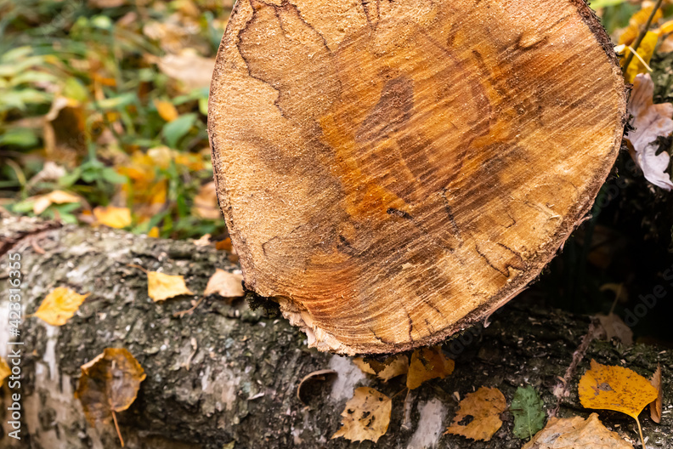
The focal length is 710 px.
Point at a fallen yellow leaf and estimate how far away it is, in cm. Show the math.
Pixel: (364, 416)
Edge pixels: (346, 438), (384, 394)
Size in pixels = √((384 − 346)² + (438 − 394)²) = 58 px
Real size ≈ 3.6 cm
Distance = focal length × real size ÷ size in pixels = 710 × 3.6 ÷ 58 = 44.1 cm
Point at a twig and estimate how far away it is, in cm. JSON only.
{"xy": [652, 14], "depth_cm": 47.2}
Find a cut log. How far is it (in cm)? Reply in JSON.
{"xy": [405, 123], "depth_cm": 38.9}
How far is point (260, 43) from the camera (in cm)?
39.4
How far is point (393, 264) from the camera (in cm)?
38.9
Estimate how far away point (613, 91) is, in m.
0.377
